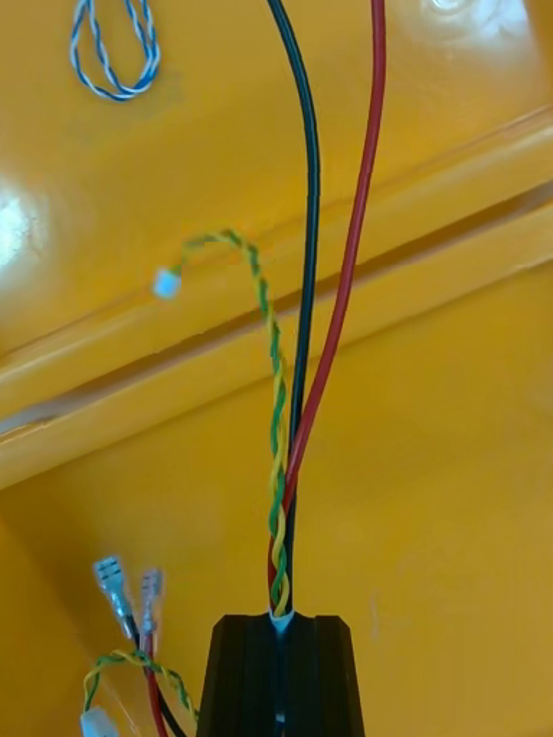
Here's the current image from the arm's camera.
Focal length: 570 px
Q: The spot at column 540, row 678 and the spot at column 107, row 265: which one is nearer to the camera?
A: the spot at column 107, row 265
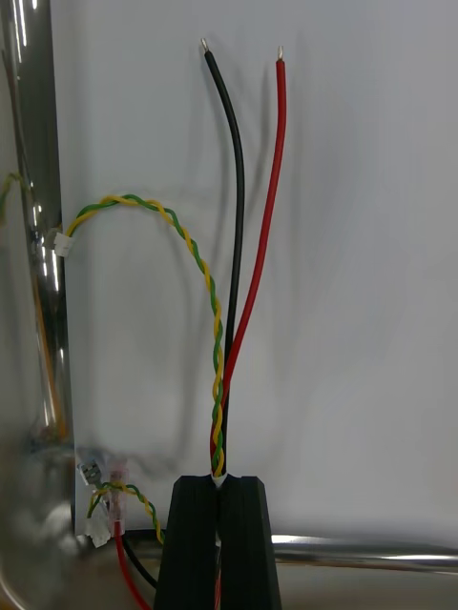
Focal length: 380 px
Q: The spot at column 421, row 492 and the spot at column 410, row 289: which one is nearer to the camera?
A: the spot at column 410, row 289
